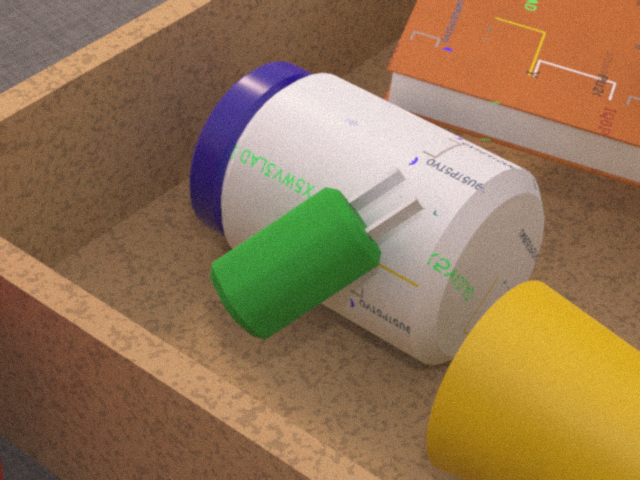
The jar at pixel (347, 150) vs pixel (283, 431): is the first one nearer the camera? no
Could you figure out which of the plug at pixel (305, 257) and pixel (140, 166) is farther away? pixel (140, 166)
Estimate the true distance between the plug at pixel (305, 257) and the jar at pixel (347, 150). Report lengths in cm. 5.2
i need the depth for pixel (142, 294)
Report lengths in cm. 57.1
I'd like the distance from the camera to pixel (69, 341). Report lengths in cm. 46.0
I'd like the distance from the camera to pixel (205, 278). Report lengths in cm. 57.8
Give me the range from the camera to pixel (455, 476). Report lengths in cm. 49.1
Would you say pixel (222, 374) lies more than 27 cm from where the camera is? yes
